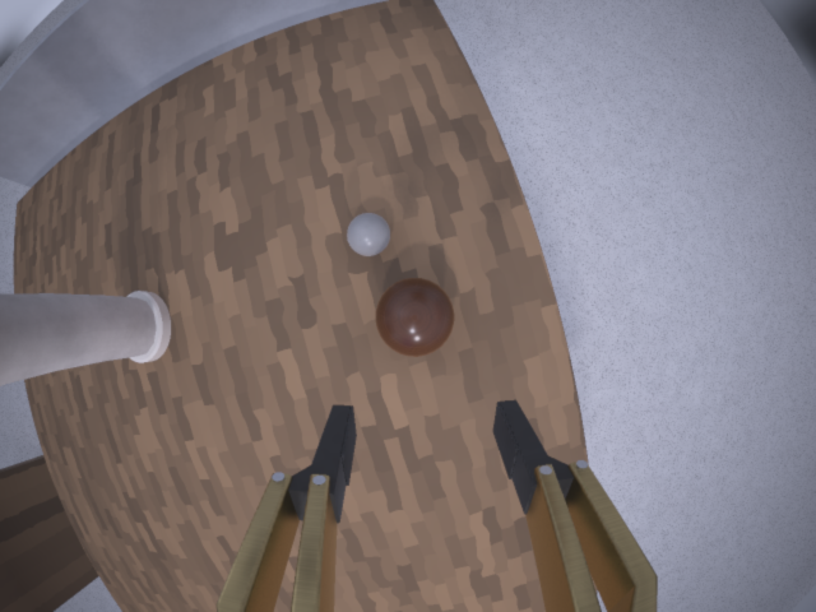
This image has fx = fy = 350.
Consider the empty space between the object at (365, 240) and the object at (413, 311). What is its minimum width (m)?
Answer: 0.037
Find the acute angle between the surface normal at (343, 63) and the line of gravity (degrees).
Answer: 0
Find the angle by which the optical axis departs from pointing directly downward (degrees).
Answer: 2
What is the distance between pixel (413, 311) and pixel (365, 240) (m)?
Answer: 0.086
